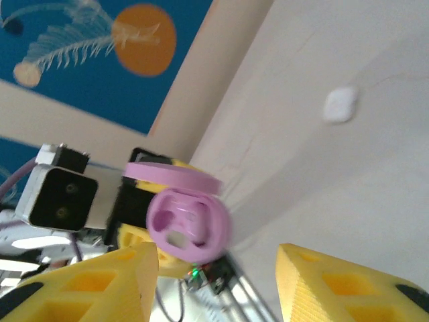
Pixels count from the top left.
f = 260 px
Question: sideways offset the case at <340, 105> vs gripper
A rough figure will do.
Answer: Maybe 8 in to the right.

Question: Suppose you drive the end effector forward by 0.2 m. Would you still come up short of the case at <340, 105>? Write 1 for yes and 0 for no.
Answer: 1

